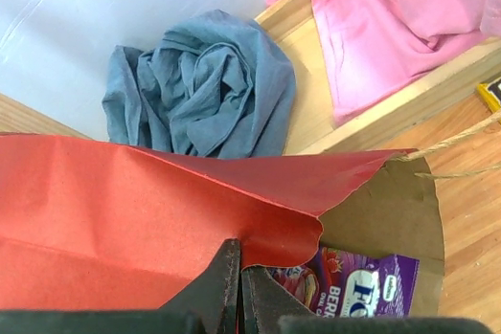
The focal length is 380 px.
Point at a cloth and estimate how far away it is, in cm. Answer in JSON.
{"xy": [211, 94], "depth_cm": 44.6}
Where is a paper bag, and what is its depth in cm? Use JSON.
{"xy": [45, 221], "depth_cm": 17.4}
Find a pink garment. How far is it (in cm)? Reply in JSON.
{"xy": [390, 25], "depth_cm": 41.7}
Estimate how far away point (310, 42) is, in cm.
50.6
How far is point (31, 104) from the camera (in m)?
0.54
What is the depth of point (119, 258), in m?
0.16
